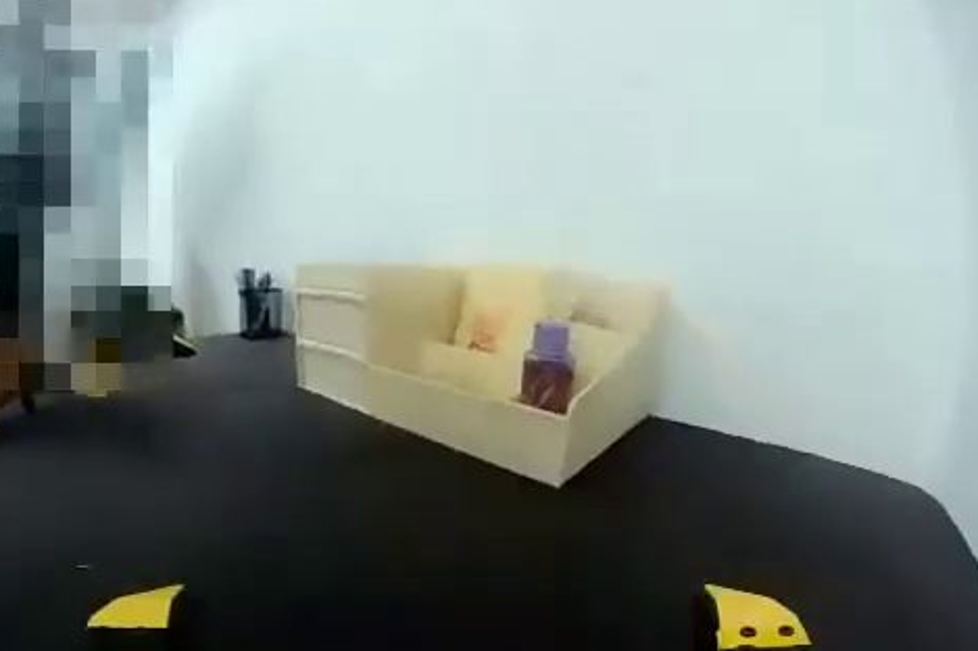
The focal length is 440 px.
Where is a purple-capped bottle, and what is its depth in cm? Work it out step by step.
Pixel: (549, 364)
Edges: (525, 363), (575, 369)
Size in the image = sqrt((575 - 525)^2 + (369 - 363)^2) = 50 px
Real size: about 3.7 cm
Distance = focal length * real size / size in the image = 440 * 3.7 / 50 = 32.6 cm
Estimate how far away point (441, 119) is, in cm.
54.8
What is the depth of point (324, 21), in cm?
65.6
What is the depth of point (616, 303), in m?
0.414
